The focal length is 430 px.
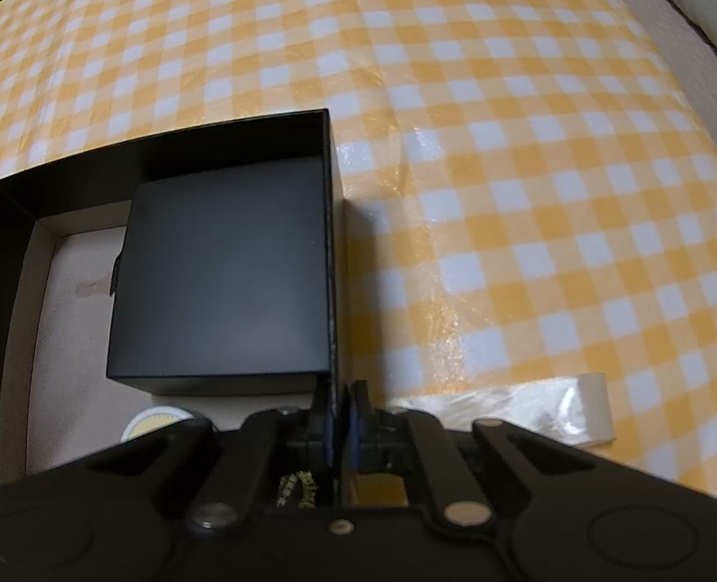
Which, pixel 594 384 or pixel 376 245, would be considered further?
pixel 376 245

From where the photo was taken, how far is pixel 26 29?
312 mm

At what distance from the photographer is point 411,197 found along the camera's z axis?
0.224m

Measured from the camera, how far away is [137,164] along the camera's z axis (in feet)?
0.540

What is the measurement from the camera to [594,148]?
0.233 m

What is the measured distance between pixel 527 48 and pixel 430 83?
0.091 metres

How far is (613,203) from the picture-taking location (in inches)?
8.63

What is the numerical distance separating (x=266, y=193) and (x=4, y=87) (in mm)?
377

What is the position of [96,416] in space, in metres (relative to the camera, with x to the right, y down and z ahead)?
(-0.136, 0.066, 0.191)

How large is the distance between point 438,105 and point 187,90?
0.173m

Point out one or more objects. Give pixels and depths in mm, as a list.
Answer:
- smaller black box [225,276]: 153 mm

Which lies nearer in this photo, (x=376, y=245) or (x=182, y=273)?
(x=182, y=273)

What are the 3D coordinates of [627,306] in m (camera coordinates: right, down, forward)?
(0.141, 0.009, 0.197)

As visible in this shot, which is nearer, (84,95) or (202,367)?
(202,367)

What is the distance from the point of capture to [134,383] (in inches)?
5.93

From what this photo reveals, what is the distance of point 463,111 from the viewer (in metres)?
0.245

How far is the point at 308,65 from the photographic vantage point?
0.265 meters

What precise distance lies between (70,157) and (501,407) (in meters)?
0.221
